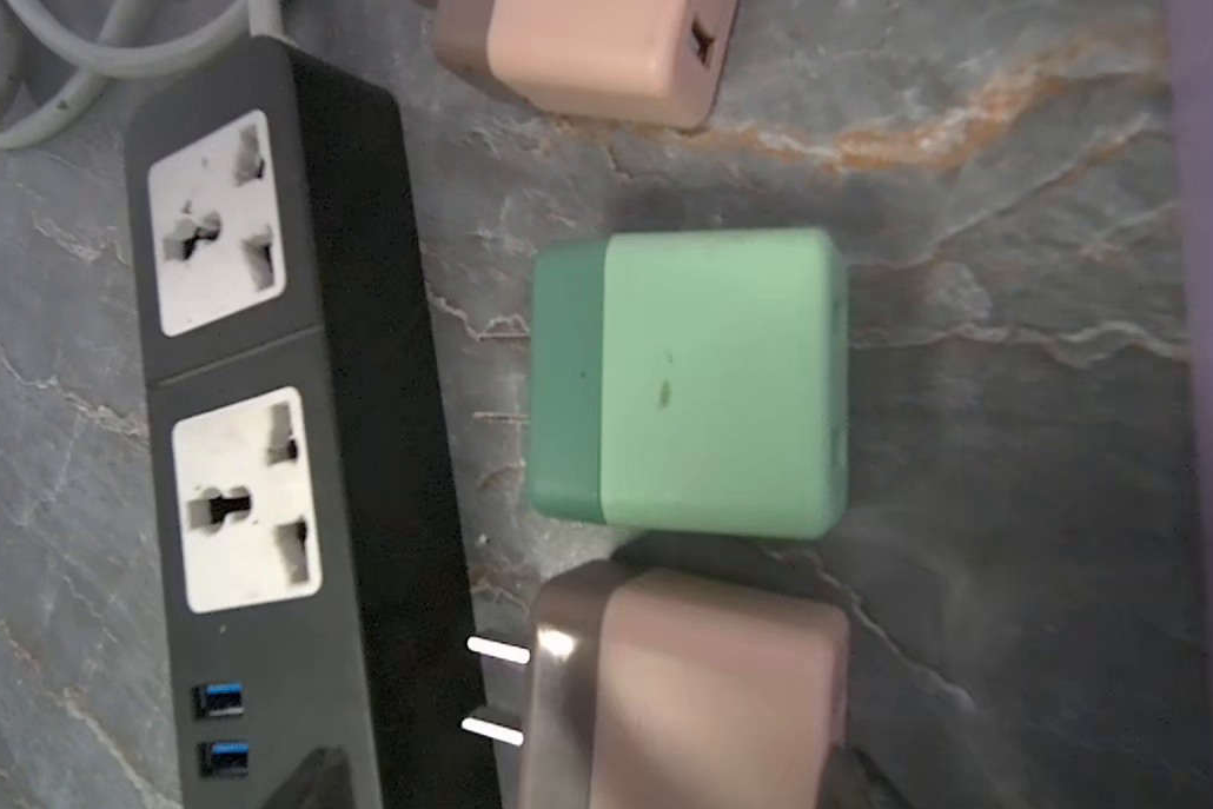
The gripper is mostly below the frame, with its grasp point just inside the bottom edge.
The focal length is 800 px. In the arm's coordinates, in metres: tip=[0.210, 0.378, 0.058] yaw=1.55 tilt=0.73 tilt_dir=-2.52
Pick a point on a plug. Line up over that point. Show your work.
Plug: at (688, 763)
Spot straight below the gripper: (636, 737)
Error right in the image ~ 0.008 m
Error up in the image ~ -0.003 m
Image right, in the arm's axes = (cos(yaw), sin(yaw)) = (cos(1.55), sin(1.55)) = (0.021, 1.000)
Image up, in the arm's axes = (-sin(yaw), cos(yaw)) = (-1.000, 0.021)
Move = error right * image right + error up * image up = 0.008 * (0.021, 1.000) + (-0.003) * (-1.000, 0.021) = (0.003, 0.008) m
Target = tip + move = (0.210, 0.378) + (0.003, 0.008) = (0.213, 0.386) m
Length of the move = sqrt(0.003**2 + 0.008**2) = 0.009 m
Already lined up (within 0.02 m)? 0.009 < 0.02, so yes
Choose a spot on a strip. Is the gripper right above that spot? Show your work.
Strip: at (270, 345)
Spot straight below the gripper: (636, 737)
Error right in the image ~ -0.069 m
Error up in the image ~ 0.055 m
Image right, in the arm's axes = (cos(yaw), sin(yaw)) = (cos(1.55), sin(1.55)) = (0.021, 1.000)
Image up, in the arm's axes = (-sin(yaw), cos(yaw)) = (-1.000, 0.021)
Move = error right * image right + error up * image up = -0.069 * (0.021, 1.000) + 0.055 * (-1.000, 0.021) = (-0.056, -0.068) m
Target = tip + move = (0.210, 0.378) + (-0.056, -0.068) = (0.154, 0.310) m
Length of the move = sqrt((-0.056)**2 + (-0.068)**2) = 0.088 m
Lined up (within 0.02 m)? 0.088 >= 0.02, so no
